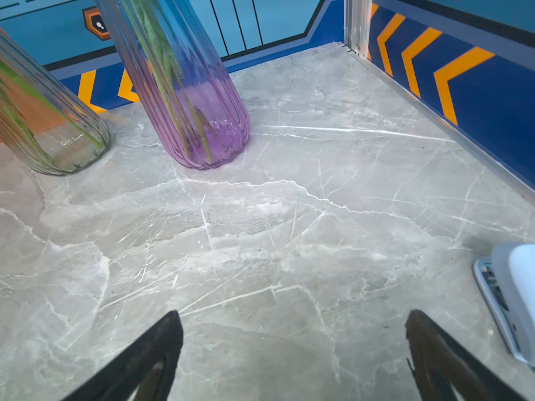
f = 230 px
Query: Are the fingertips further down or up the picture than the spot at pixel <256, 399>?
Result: The fingertips are further up in the picture.
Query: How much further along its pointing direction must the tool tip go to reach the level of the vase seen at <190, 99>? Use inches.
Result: Depth-wise, along the approach, the vase seen at <190, 99> lies in front of the fingers by 7.4 in.
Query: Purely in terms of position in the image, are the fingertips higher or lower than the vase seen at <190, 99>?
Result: The fingertips are lower in the image.
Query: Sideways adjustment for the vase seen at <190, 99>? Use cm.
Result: The sideways correction needed to align the end effector with the vase seen at <190, 99> is 11.1 cm left.
